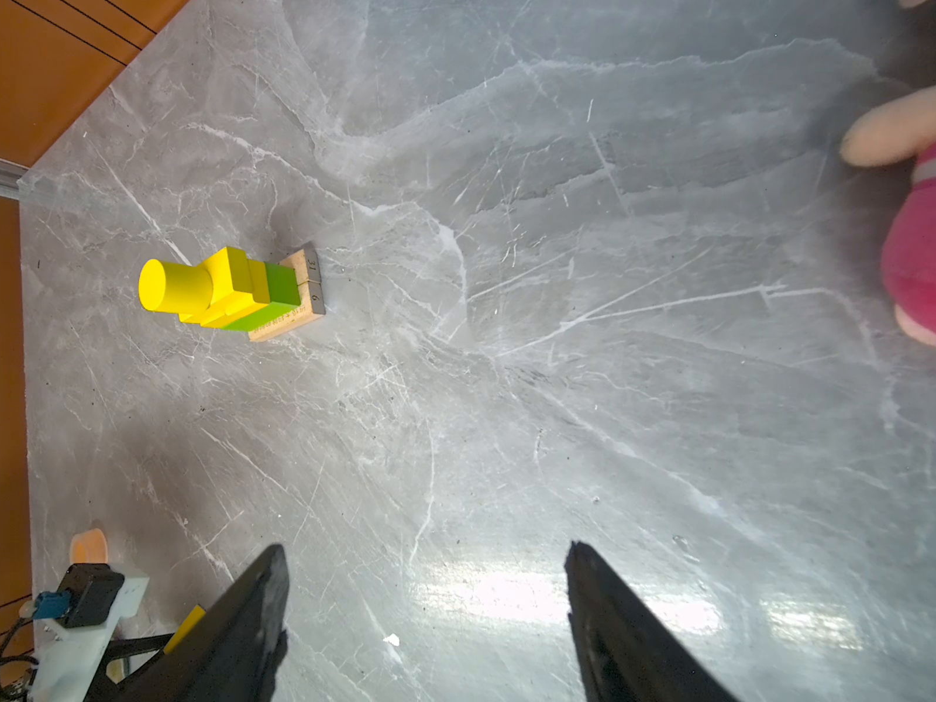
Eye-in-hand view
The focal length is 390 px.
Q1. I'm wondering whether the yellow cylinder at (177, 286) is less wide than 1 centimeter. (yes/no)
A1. No.

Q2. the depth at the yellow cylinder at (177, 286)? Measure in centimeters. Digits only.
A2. 24.4

